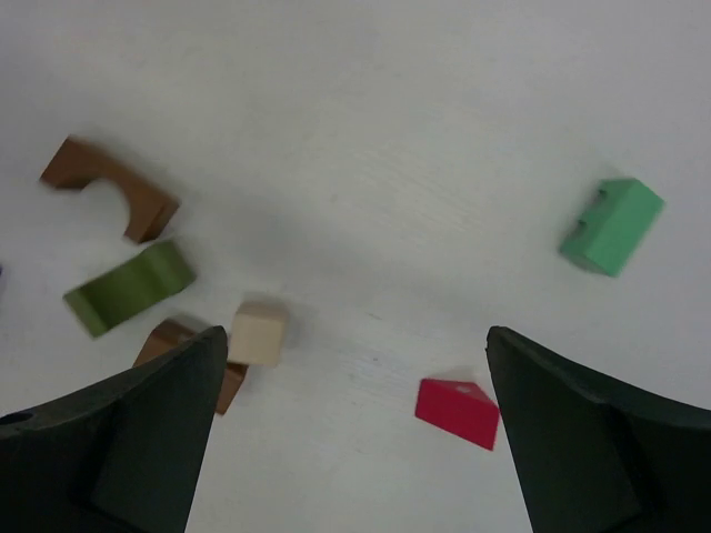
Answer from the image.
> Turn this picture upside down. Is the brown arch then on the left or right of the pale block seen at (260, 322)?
right
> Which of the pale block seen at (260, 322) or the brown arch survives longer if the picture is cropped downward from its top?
the pale block
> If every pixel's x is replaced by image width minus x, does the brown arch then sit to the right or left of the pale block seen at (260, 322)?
right
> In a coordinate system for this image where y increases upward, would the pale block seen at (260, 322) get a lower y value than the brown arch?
yes
